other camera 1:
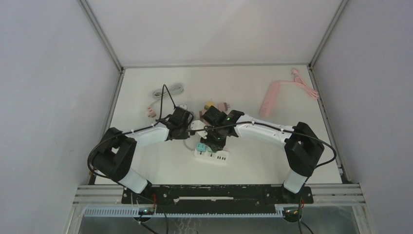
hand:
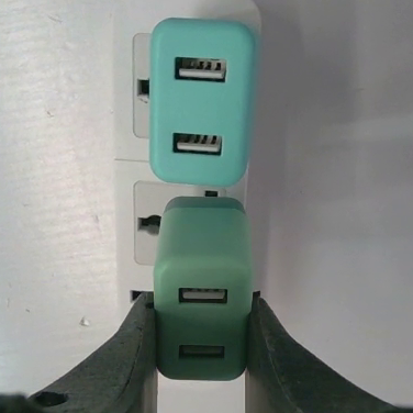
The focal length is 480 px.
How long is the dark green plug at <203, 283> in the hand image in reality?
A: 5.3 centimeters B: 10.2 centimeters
A: 5.3 centimeters
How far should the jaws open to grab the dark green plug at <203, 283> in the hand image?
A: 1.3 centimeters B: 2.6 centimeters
B: 2.6 centimeters
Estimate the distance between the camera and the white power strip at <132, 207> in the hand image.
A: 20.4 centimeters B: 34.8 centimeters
A: 20.4 centimeters
